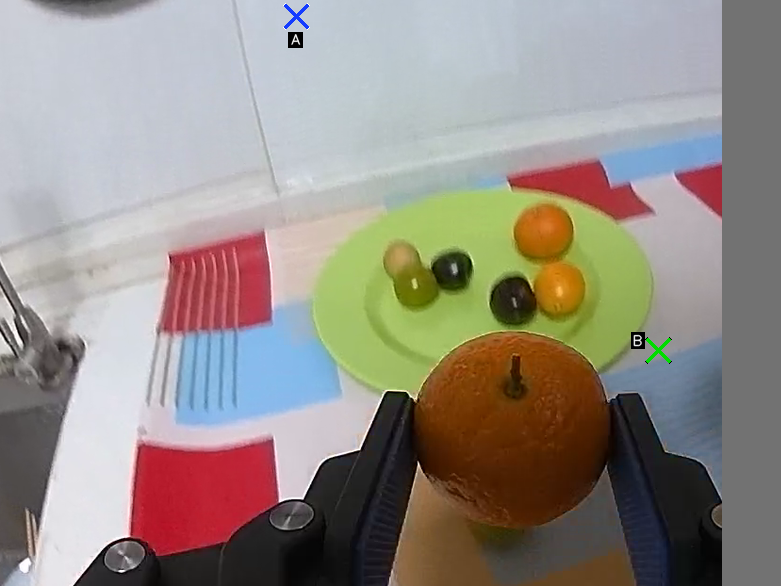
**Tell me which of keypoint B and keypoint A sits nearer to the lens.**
Keypoint B.

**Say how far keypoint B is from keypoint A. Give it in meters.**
About 0.337 m.

